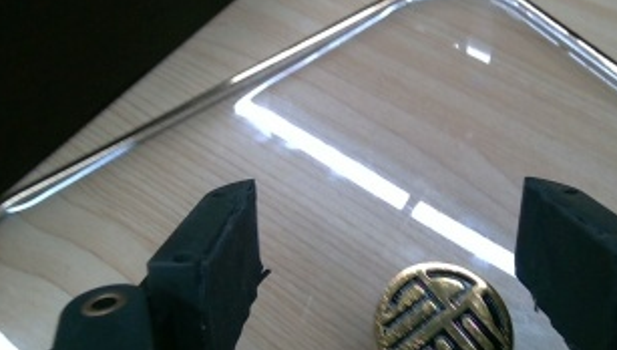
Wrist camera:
<question>Do you think the point at column 230, row 206 or the point at column 386, row 37 is closer to the camera?</question>
<answer>the point at column 230, row 206</answer>
<question>The point at column 81, row 258 or the point at column 603, row 260: which one is nearer the camera?</question>
<answer>the point at column 603, row 260</answer>
<question>Please estimate how far the point at column 230, row 206 lies from the point at column 603, row 260. (in centimeters)</question>
<answer>7cm</answer>
<question>Report the point-to-point distance between the point at column 386, row 37 and the point at column 81, row 117. (in centimeters)</question>
<answer>13cm</answer>
<question>What is the distance between the camera and the point at column 81, row 117? (in centimeters)</question>
<answer>18cm</answer>
